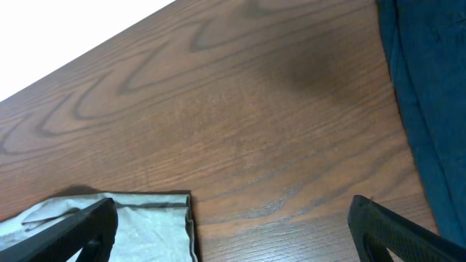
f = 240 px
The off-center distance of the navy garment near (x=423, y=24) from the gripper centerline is 0.190 m right.
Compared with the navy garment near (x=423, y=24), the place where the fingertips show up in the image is lower.
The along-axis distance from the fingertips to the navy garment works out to 0.185 m.
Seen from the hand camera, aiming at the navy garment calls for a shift up.
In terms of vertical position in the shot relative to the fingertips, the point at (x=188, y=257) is further down.
